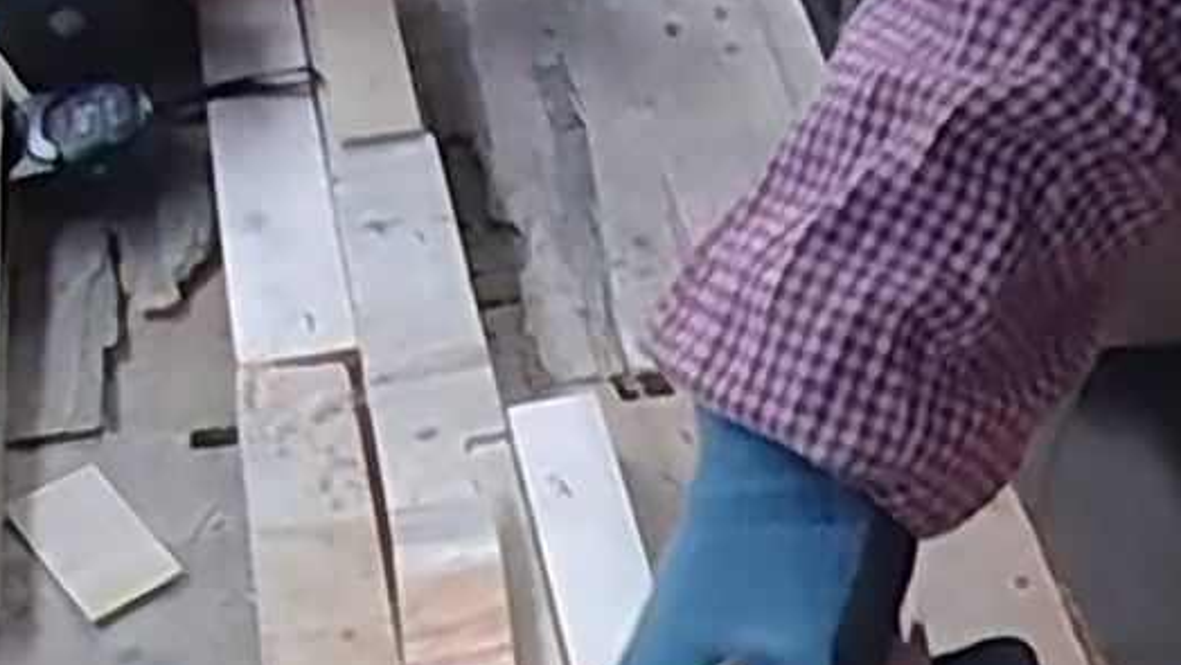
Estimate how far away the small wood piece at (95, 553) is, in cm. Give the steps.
Edge pixels: (47, 483), (140, 601)
True span ~ 5.9 cm
Apparent span = sqrt((140 - 47)**2 + (601 - 483)**2) = 150 px
Focal length ~ 1750 px
Distance from the camera = focal length * true span / apparent span = 1750 * 5.9 / 150 = 68.8 cm
